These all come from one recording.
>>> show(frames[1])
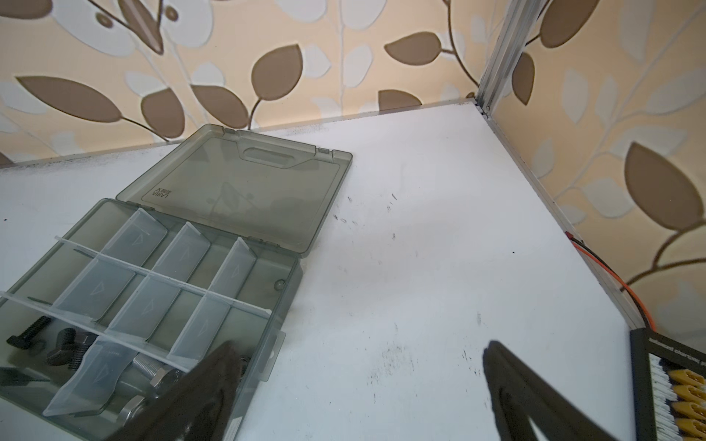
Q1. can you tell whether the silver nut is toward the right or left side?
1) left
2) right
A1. 1) left

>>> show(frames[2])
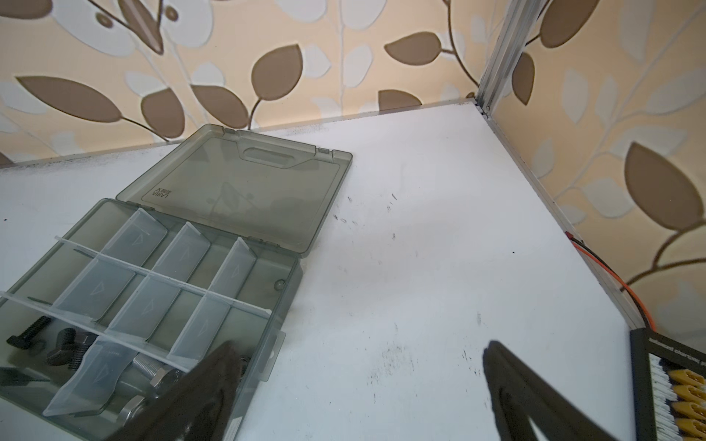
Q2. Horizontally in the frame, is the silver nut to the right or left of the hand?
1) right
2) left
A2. 2) left

